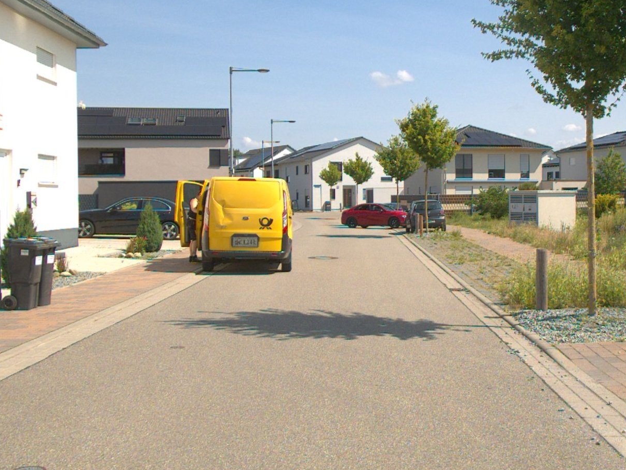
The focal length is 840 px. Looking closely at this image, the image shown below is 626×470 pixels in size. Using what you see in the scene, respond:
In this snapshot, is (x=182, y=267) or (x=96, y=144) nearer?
(x=182, y=267)

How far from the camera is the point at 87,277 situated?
1699 cm

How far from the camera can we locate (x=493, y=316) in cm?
1171

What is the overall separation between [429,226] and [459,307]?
23.1m

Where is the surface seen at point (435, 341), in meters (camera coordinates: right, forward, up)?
(1.41, 9.63, -1.17)

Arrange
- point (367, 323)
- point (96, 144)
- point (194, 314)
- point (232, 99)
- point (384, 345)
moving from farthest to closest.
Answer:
point (96, 144) → point (232, 99) → point (194, 314) → point (367, 323) → point (384, 345)

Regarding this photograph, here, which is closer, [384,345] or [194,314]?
[384,345]

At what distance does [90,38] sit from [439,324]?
16984mm

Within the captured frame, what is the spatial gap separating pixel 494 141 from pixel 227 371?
229ft

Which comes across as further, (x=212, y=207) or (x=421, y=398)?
(x=212, y=207)

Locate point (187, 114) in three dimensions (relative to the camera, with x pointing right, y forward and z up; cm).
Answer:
(-1116, 7565, 1028)

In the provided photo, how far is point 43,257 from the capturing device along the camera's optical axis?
12.1 m

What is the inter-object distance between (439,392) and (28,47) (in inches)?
690

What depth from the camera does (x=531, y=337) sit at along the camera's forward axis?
32.2ft

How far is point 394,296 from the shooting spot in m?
14.2

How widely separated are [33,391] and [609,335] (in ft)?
20.2

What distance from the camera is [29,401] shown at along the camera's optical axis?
680cm

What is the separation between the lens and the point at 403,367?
808 cm

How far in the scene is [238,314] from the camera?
11848mm

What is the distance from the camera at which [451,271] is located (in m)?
18.8

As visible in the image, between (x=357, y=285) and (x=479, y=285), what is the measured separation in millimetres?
2345

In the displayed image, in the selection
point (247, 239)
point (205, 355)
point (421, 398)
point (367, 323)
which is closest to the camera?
point (421, 398)

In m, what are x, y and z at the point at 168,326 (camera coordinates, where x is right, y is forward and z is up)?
(-1.80, 10.78, -1.09)
